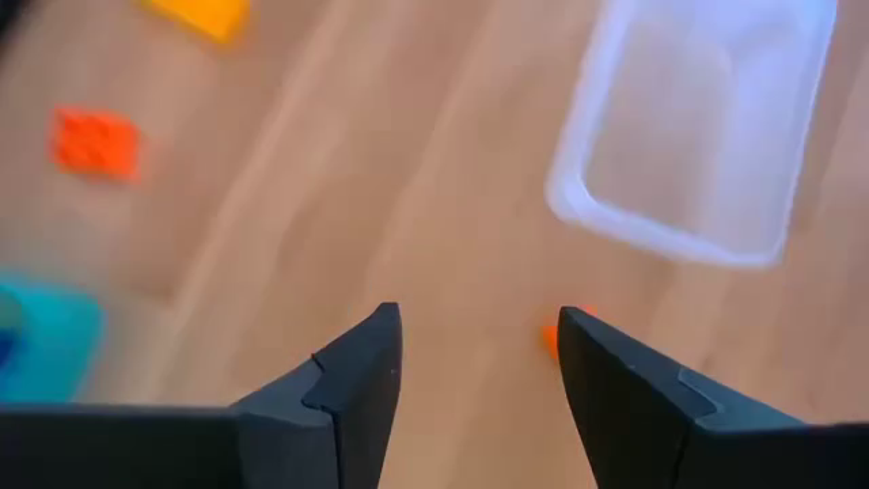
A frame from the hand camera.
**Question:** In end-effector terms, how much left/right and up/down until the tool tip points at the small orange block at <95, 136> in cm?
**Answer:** 19.6cm to the left / 3.2cm up

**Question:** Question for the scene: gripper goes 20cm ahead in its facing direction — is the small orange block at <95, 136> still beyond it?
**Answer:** No

